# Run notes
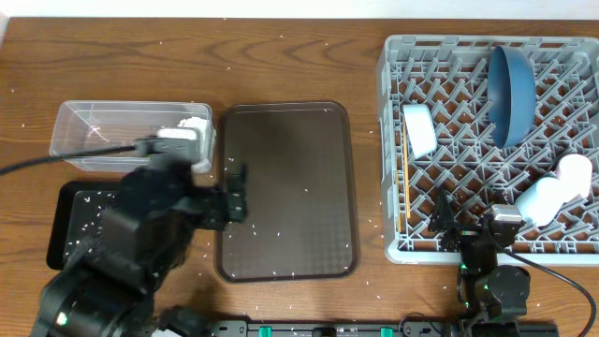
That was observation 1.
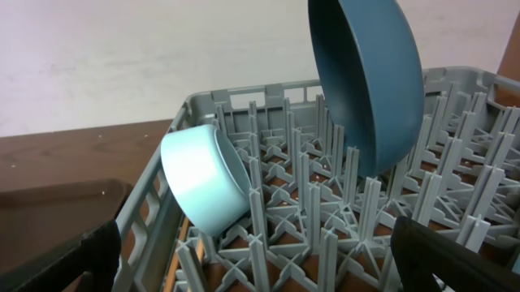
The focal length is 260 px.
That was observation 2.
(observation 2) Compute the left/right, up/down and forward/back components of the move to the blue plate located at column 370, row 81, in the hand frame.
I can touch the blue plate located at column 370, row 81 with my fingertips by moving 2.9 inches right, 1.5 inches up and 4.1 inches forward.
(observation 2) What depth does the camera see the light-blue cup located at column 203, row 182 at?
Looking through the camera, the light-blue cup located at column 203, row 182 is about 8.9 inches away.
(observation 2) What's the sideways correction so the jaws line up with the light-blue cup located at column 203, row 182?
The lateral shift required before the jaws line up with the light-blue cup located at column 203, row 182 is 1.8 inches left.
